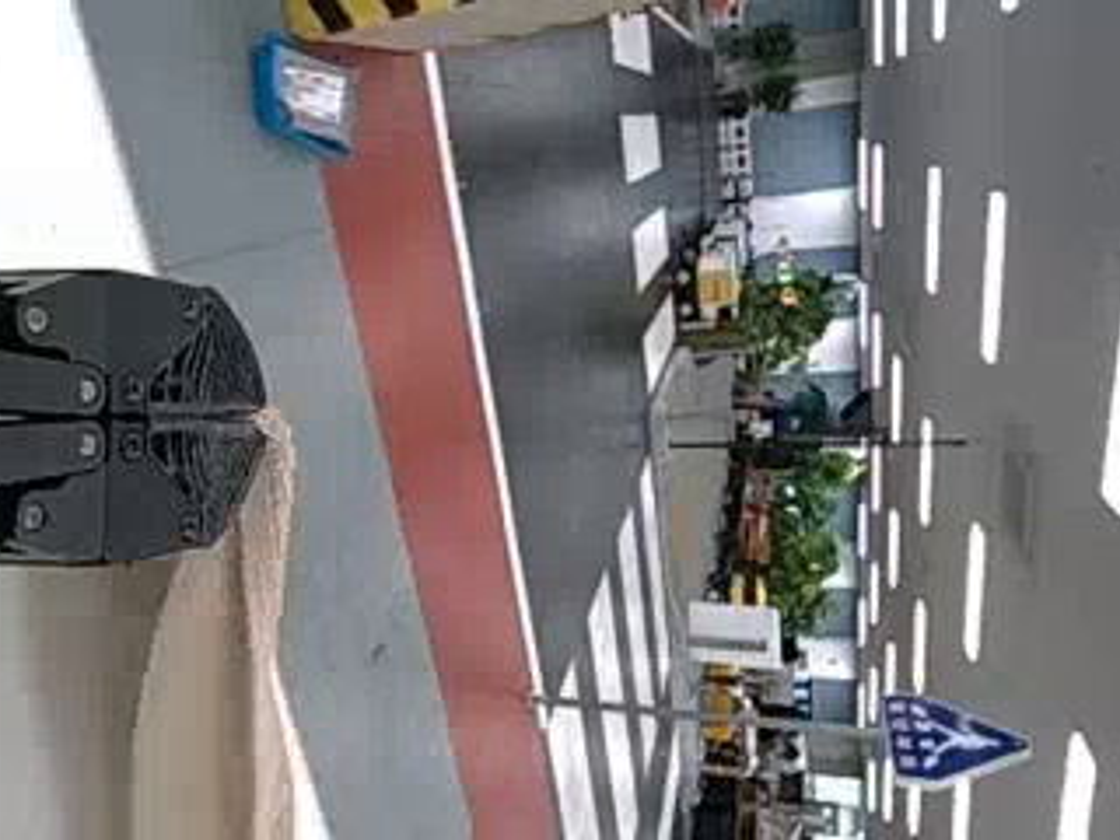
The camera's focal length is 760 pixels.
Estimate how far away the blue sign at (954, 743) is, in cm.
279.6
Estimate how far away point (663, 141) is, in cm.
794.5
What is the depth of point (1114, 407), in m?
3.551
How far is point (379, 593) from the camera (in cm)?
230.0
